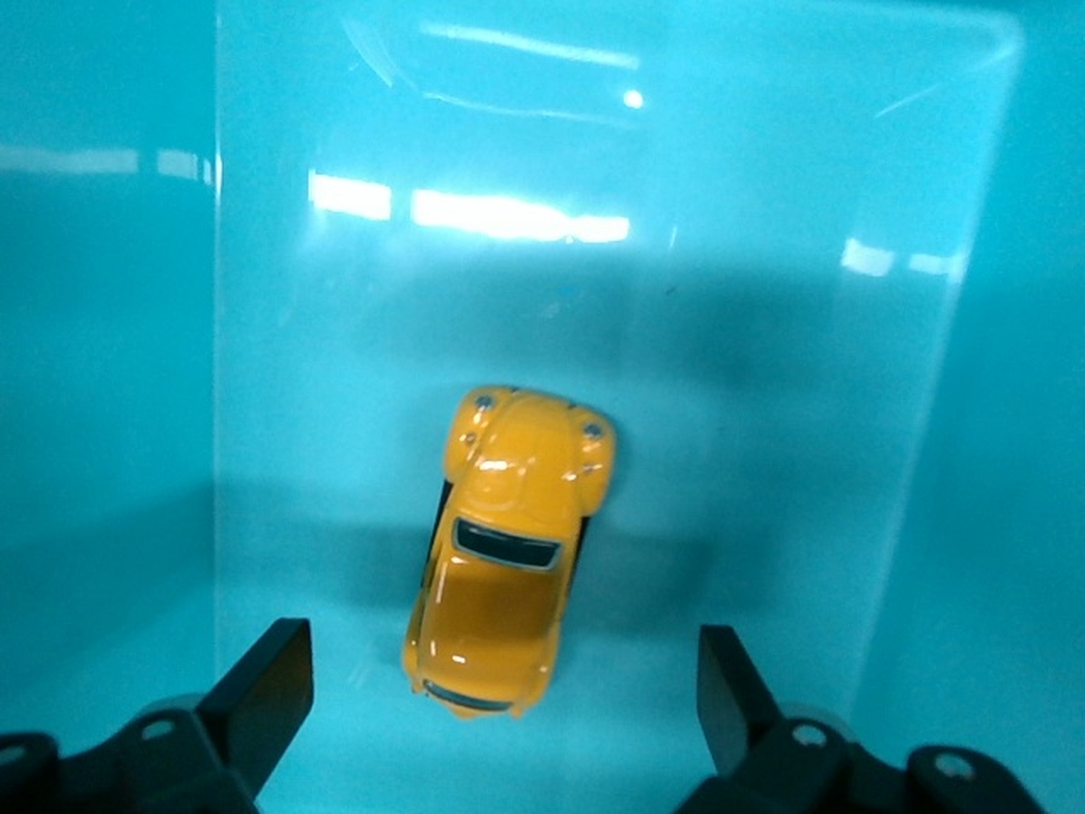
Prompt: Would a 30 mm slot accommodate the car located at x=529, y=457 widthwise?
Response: no

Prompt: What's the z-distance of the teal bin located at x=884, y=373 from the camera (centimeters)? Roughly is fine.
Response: roughly 19 cm

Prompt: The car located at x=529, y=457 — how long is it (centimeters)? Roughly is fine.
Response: roughly 10 cm

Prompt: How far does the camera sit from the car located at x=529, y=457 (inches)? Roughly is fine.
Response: roughly 7 in

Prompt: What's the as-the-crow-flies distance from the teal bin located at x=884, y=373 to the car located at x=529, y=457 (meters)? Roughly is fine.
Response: roughly 0.11 m

